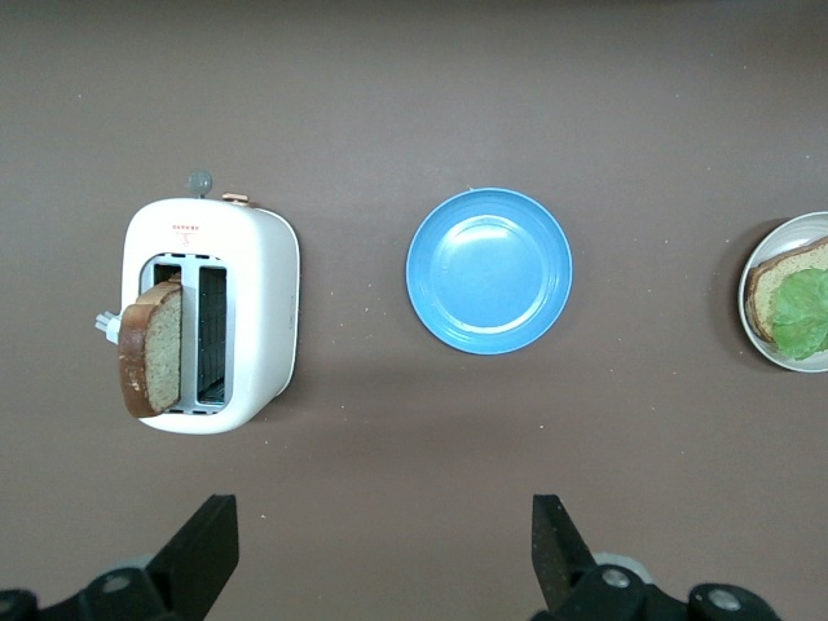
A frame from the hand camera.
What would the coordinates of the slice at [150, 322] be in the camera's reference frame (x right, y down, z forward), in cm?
(-21.4, 0.5, 39.8)
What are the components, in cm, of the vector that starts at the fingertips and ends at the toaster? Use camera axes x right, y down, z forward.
(-16.0, -12.1, 28.9)
